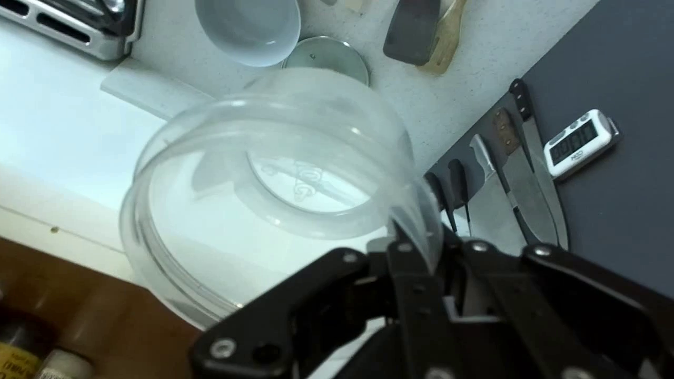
Input: how far the point at x=570, y=225 from the countertop located at x=508, y=39
a) 205 millimeters
b) 353 millimeters
Output: b) 353 millimeters
Input: how far the point at x=60, y=97 from the point at x=579, y=167
a) 1368 millimeters
b) 819 millimeters
Output: b) 819 millimeters
Input: how far the point at x=545, y=182 from the point at x=49, y=42
a) 1428 millimeters
b) 541 millimeters
c) 333 millimeters
d) 879 millimeters
Output: d) 879 millimeters
Input: how far the point at x=127, y=173 from the point at x=58, y=17
a) 149 millimeters
b) 307 millimeters
c) 214 millimeters
Output: b) 307 millimeters
Input: Could you estimate how far the countertop located at x=508, y=39 is from the camera?
a) 1081 millimeters
b) 656 millimeters
Output: b) 656 millimeters
Input: Check whether the point at x=60, y=97 lies at a greater depth than the point at x=579, y=167.
a) Yes
b) No
Output: a) Yes
Input: Is the point at x=570, y=225 less than 700 millimeters from the camera?
a) No
b) Yes
Output: b) Yes
Input: Which is nearest the camera out of the point at x=545, y=182 and the point at x=127, y=173?
a) the point at x=545, y=182
b) the point at x=127, y=173
Output: a) the point at x=545, y=182
